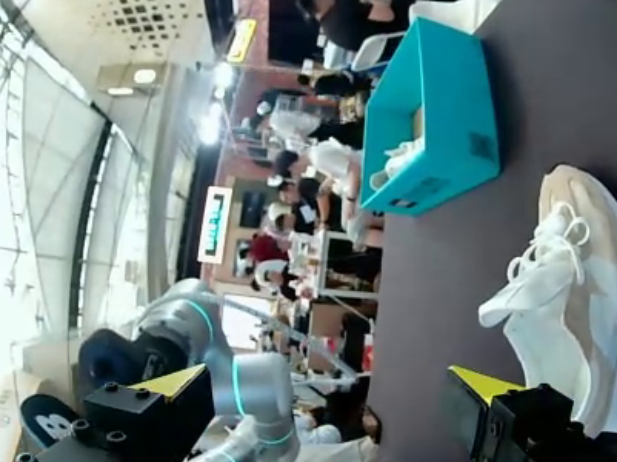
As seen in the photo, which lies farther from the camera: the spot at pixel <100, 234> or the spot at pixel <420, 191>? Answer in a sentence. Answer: Between the spot at pixel <100, 234> and the spot at pixel <420, 191>, the object deeper in the scene is the spot at pixel <100, 234>.
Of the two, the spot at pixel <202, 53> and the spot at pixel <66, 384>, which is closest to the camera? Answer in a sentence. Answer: When the spot at pixel <202, 53> and the spot at pixel <66, 384> are compared by distance to the camera, the closer is the spot at pixel <66, 384>.
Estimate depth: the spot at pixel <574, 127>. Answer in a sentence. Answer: In this image, the depth of the spot at pixel <574, 127> is roughly 0.28 meters.
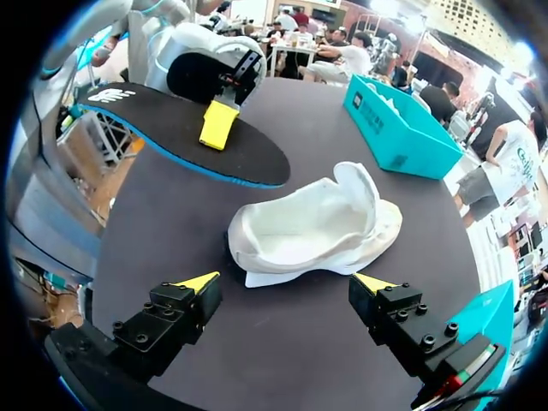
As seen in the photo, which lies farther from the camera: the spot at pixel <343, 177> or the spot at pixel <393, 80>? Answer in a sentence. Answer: Between the spot at pixel <343, 177> and the spot at pixel <393, 80>, the object deeper in the scene is the spot at pixel <393, 80>.
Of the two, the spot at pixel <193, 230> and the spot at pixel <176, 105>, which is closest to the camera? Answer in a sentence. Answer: When the spot at pixel <193, 230> and the spot at pixel <176, 105> are compared by distance to the camera, the closer is the spot at pixel <176, 105>.
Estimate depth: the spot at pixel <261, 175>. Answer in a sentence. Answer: In this image, the depth of the spot at pixel <261, 175> is roughly 0.15 meters.
